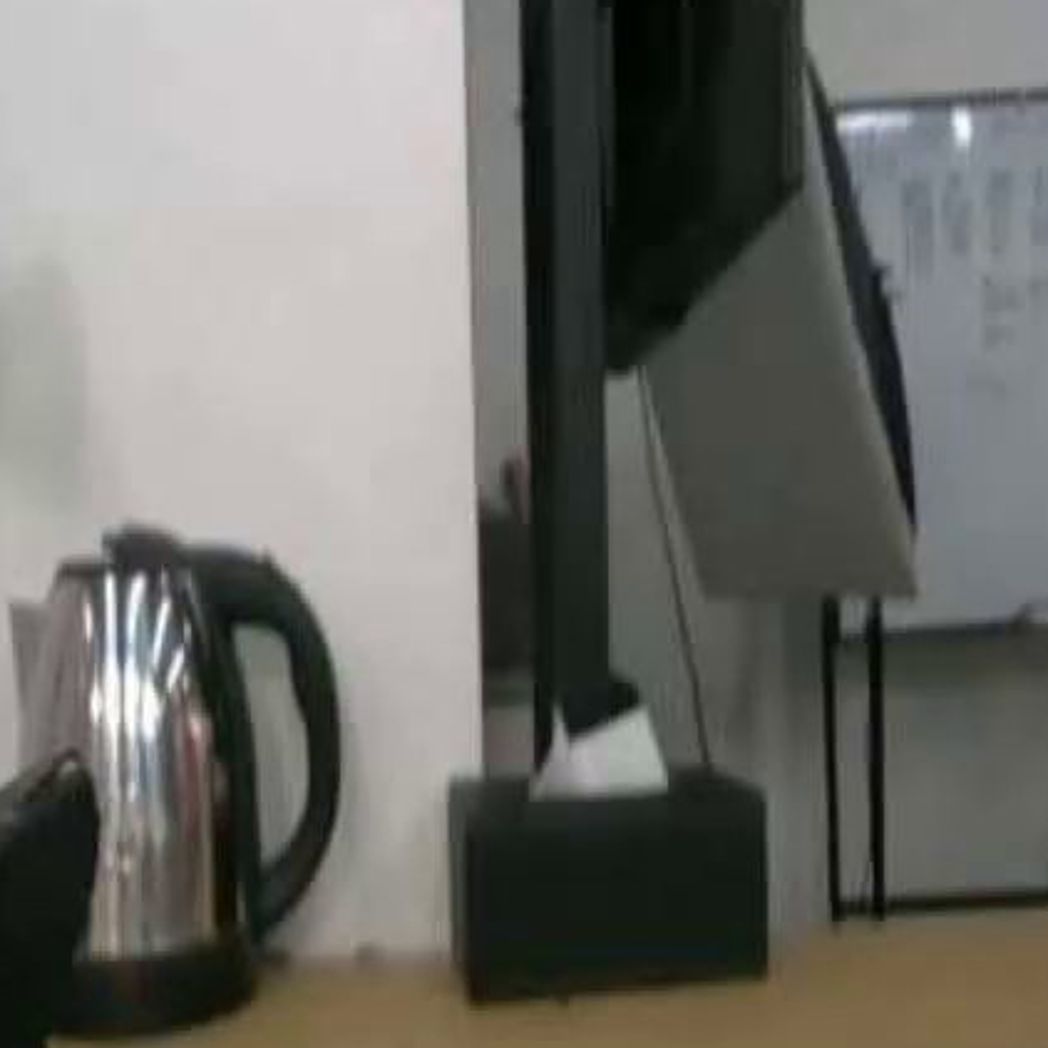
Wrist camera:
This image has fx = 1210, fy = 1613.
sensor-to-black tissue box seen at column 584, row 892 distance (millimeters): 736
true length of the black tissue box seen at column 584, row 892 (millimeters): 198
